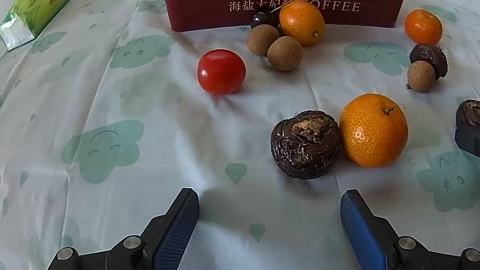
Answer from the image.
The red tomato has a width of 3.0 centimeters.
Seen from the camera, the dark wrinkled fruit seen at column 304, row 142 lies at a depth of 12.1 centimeters.
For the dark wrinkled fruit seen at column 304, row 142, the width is 3.6 centimeters.
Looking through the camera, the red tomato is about 14.7 centimeters away.
